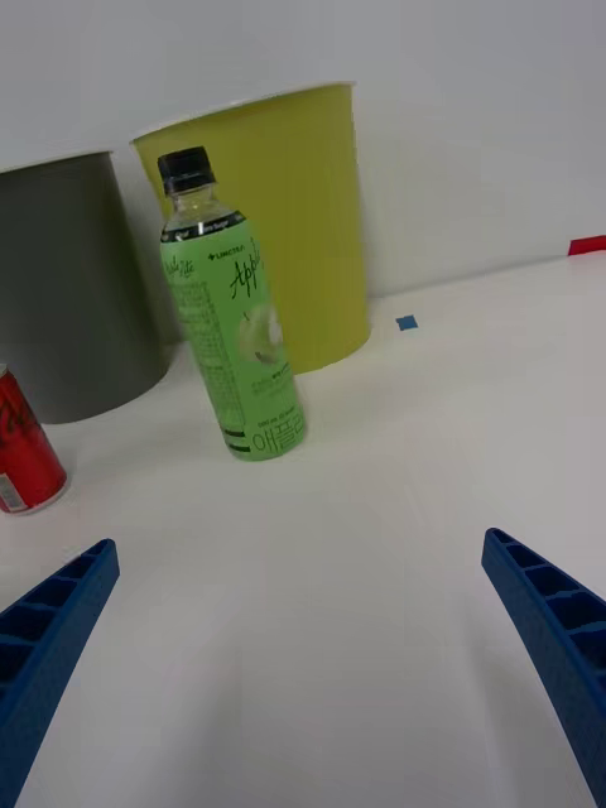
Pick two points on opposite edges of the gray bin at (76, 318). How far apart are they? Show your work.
True size ≈ 22.7 cm
Edge pixels: (29, 167), (98, 413)
Apparent size = √((98 - 29)² + (413 - 167)²) = 255 px
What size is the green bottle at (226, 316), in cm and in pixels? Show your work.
True size ≈ 20.4 cm
Edge pixels: (183, 151), (264, 458)
Apparent size = √((264 - 183)² + (458 - 151)²) = 318 px
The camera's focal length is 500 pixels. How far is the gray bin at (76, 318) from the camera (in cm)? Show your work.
Depth = focal length × true size / apparent size = 500 × 22.7 / 255 = 44.5 cm
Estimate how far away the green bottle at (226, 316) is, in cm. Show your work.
Depth = focal length × true size / apparent size = 500 × 20.4 / 318 = 32.1 cm
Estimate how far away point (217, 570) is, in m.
0.28
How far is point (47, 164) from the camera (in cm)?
39.8
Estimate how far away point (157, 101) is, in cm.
51.5
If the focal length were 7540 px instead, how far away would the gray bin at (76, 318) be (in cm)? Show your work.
Depth = focal length × true size / apparent size = 7540 × 22.7 / 255 = 671.2 cm
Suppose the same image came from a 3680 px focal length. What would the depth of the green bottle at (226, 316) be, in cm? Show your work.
Depth = focal length × true size / apparent size = 3680 × 20.4 / 318 = 236.1 cm
